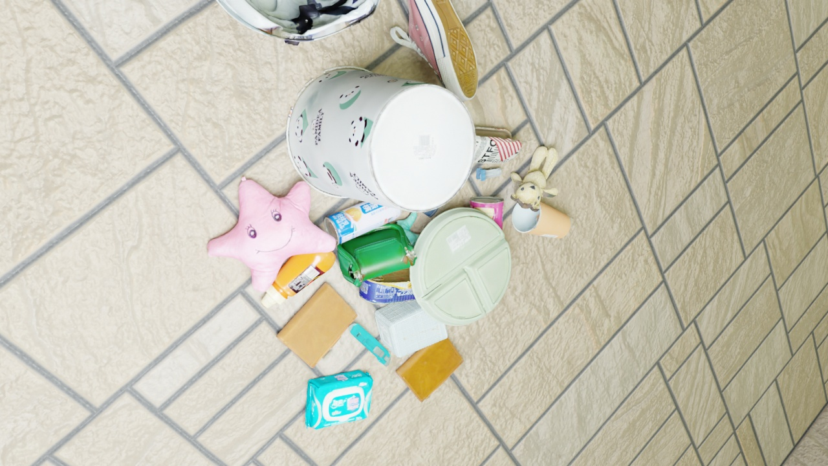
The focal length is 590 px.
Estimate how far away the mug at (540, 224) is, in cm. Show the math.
Opposite edges: (512, 215), (570, 223)
Actual span across the line of sight ≈ 12.9 cm
Span in the image = √((570 - 512)² + (223 - 215)²) = 59 px
Depth = focal length · actual span / span in the image = 590 · 12.9 / 59 = 129.0 cm
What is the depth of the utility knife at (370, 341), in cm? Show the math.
Opposite edges: (351, 324), (389, 362)
Actual span across the line of sight ≈ 10.5 cm
Span in the image = √((389 - 351)² + (362 - 324)²) = 54 px
Depth = focal length · actual span / span in the image = 590 · 10.5 / 54 = 114.7 cm
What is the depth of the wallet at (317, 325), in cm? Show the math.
Opposite edges: (343, 298), (293, 352)
Actual span across the line of sight ≈ 13.5 cm
Span in the image = √((343 - 293)² + (352 - 298)²) = 74 px
Depth = focal length · actual span / span in the image = 590 · 13.5 / 74 = 107.6 cm
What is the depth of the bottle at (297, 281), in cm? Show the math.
Opposite edges: (261, 303), (331, 251)
Actual span across the line of sight ≈ 15.0 cm
Span in the image = √((331 - 261)² + (303 - 251)²) = 87 px
Depth = focal length · actual span / span in the image = 590 · 15.0 / 87 = 101.7 cm
